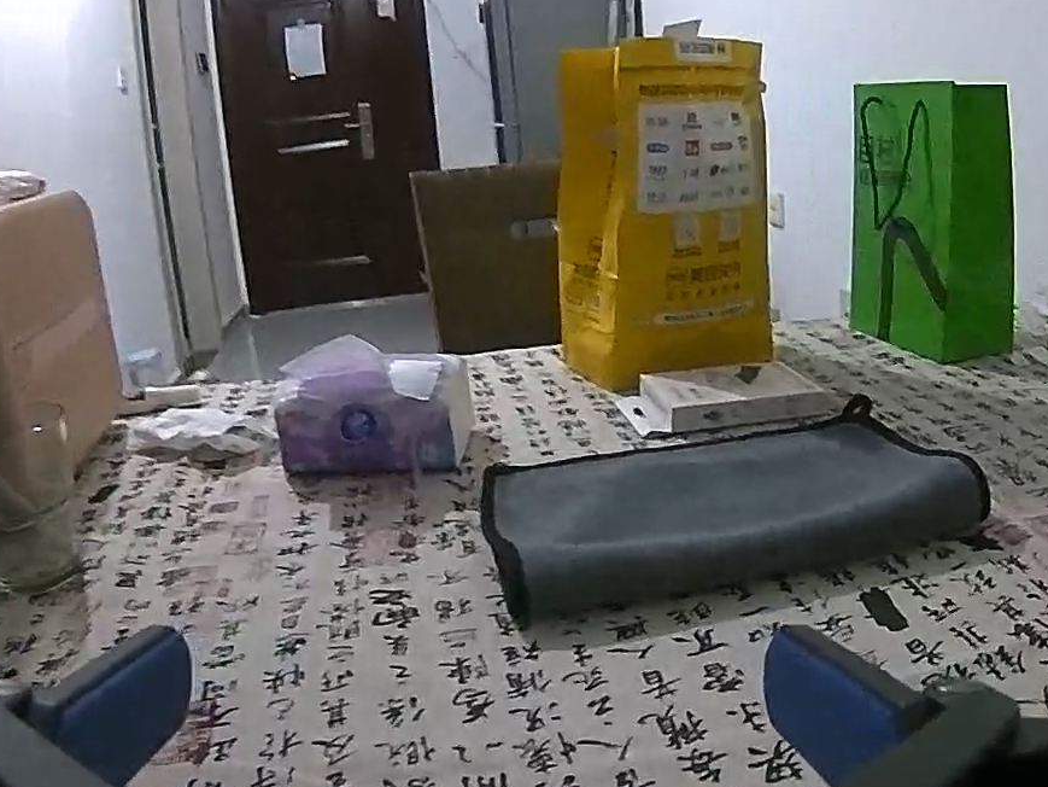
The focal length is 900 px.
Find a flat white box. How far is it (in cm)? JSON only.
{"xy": [725, 401], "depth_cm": 68.3}
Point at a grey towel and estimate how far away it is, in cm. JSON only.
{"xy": [725, 516], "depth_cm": 50.6}
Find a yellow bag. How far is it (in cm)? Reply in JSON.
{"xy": [662, 211], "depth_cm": 74.1}
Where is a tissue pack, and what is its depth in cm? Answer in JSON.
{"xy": [370, 418], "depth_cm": 65.1}
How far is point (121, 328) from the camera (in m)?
3.08
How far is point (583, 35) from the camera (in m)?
3.17
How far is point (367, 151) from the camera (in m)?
4.82
